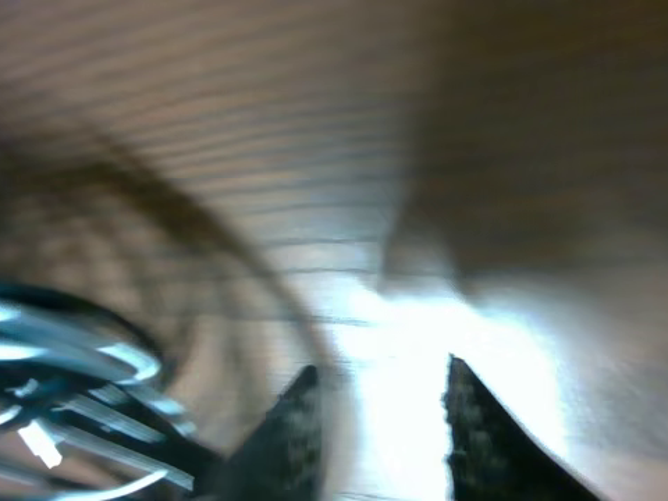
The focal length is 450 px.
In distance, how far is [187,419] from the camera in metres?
0.155

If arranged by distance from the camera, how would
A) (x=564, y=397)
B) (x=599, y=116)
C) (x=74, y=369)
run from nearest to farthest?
(x=599, y=116) < (x=564, y=397) < (x=74, y=369)

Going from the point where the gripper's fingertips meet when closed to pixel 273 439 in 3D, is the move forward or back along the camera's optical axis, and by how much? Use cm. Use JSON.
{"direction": "back", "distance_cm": 2.8}

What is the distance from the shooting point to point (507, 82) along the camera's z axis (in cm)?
9.7

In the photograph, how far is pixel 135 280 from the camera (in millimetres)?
145

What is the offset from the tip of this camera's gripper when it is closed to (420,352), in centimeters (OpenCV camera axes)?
(1.6, -0.6, 2.8)

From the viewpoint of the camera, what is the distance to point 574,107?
0.094 metres

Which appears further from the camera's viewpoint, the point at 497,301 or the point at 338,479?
the point at 338,479

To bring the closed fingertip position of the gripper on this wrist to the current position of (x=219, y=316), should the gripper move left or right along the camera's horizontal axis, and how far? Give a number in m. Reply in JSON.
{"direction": "left", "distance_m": 0.042}

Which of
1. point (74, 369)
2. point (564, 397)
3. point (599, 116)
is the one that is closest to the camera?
point (599, 116)

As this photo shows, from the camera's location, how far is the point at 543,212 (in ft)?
0.337

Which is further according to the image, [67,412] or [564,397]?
[67,412]

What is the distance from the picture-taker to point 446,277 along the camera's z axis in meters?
0.114

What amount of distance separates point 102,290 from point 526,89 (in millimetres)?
137

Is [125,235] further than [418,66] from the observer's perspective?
Yes

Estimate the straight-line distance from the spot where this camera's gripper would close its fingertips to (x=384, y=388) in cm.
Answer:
3.6

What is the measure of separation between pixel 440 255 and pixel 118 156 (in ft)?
0.311

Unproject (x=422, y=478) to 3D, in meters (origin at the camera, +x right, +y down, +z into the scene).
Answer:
(0.027, 0.069, 0.135)

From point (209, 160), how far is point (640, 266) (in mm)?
112

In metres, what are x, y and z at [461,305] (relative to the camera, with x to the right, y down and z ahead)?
(0.033, 0.014, 0.116)

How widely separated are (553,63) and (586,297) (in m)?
0.055

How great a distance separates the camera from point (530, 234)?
105 millimetres

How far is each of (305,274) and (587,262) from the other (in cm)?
7.3

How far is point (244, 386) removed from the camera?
0.475 feet

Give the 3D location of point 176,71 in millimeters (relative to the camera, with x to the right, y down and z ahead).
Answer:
(-41, -47, 121)

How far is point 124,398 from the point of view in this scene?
15.2cm

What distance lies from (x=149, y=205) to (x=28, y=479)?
5.19 inches
